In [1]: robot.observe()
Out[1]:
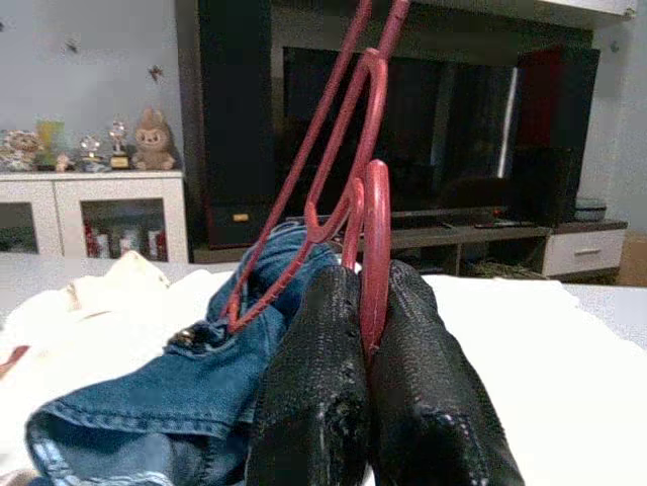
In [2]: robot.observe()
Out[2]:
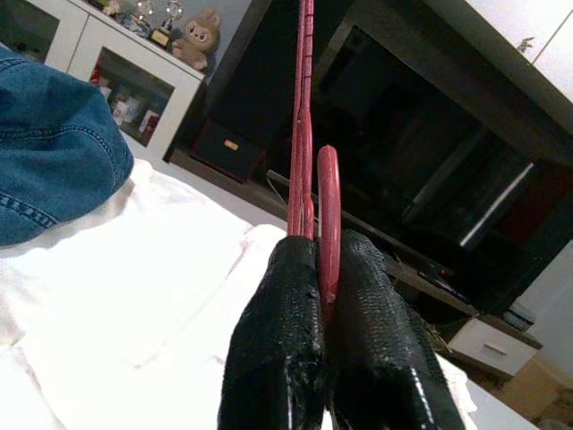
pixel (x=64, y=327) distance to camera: 229 mm
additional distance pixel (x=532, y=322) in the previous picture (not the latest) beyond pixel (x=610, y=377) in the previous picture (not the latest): 135 mm
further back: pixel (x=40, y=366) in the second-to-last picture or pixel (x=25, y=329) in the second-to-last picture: pixel (x=25, y=329) in the second-to-last picture
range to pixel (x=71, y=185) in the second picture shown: 305 mm
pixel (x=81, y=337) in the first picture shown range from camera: 419 mm
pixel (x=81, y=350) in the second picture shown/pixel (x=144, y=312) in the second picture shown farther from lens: pixel (x=144, y=312) in the second picture shown
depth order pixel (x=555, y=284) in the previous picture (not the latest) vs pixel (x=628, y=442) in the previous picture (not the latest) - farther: pixel (x=555, y=284) in the previous picture (not the latest)
